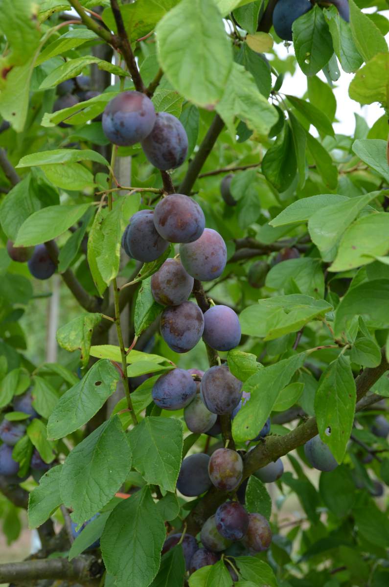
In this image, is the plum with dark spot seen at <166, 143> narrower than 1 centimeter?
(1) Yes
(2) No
(2) No
